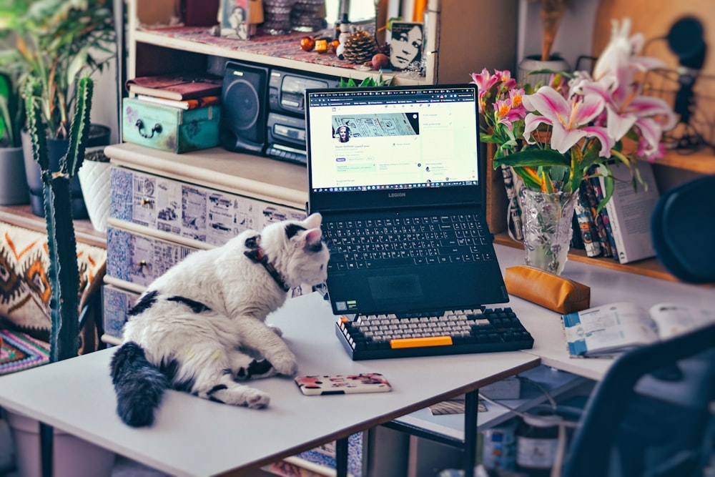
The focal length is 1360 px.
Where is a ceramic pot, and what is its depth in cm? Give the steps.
Position in the image: (54, 166)
Edge pixels: (30, 207), (94, 124)
Apparent span = √((94 − 30)² + (207 − 124)²) = 105 px
Actual span ≈ 28.9 cm
Depth = focal length × actual span ÷ apparent span = 1360 × 28.9 ÷ 105 = 374.3 cm
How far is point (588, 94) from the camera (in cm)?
232.6
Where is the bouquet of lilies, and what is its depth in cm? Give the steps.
Position in the image: (575, 119)
Edge pixels: (484, 141), (661, 99)
Apparent span = √((661 − 484)² + (141 − 99)²) = 182 px
Actual span ≈ 32.2 cm
Depth = focal length × actual span ÷ apparent span = 1360 × 32.2 ÷ 182 = 240.6 cm
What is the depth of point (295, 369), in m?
2.218
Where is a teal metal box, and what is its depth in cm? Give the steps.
Position in the image: (170, 126)
Edge pixels: (122, 121), (218, 131)
Apparent span = √((218 − 122)² + (131 − 121)²) = 97 px
Actual span ≈ 23.6 cm
Depth = focal length × actual span ÷ apparent span = 1360 × 23.6 ÷ 97 = 330.9 cm
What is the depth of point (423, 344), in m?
2.282
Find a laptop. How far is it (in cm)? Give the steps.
Position in the image: (402, 198)
Edge pixels: (370, 89), (432, 312)
Apparent span = √((432 − 370)² + (312 − 89)²) = 231 px
Actual span ≈ 42.8 cm
Depth = focal length × actual span ÷ apparent span = 1360 × 42.8 ÷ 231 = 252.0 cm
